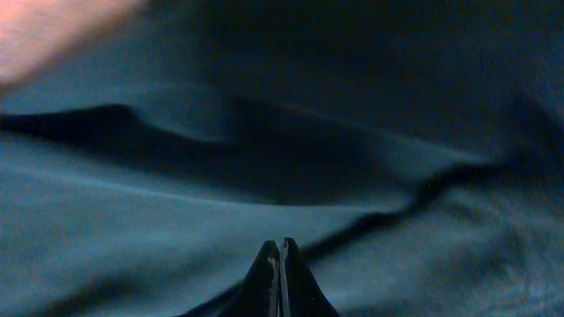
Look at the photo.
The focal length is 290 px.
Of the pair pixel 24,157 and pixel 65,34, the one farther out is pixel 24,157.
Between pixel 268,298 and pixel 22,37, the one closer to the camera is pixel 268,298.
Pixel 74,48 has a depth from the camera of 4 inches.
